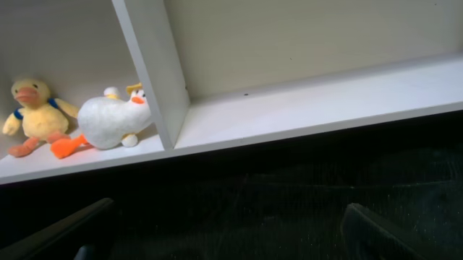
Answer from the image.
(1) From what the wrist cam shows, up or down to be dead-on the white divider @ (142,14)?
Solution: up
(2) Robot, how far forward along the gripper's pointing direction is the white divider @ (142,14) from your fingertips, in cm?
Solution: 24.1 cm
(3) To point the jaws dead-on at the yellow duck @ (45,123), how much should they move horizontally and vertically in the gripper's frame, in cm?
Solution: 31.5 cm to the left, 10.0 cm down
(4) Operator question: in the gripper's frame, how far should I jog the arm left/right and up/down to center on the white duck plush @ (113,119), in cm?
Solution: 16.3 cm to the left, 6.2 cm down
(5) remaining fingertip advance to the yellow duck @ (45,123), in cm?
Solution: 27.5 cm
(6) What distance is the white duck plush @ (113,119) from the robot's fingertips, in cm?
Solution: 27.5 cm
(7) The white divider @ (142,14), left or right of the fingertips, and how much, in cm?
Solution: 11.0 cm to the left
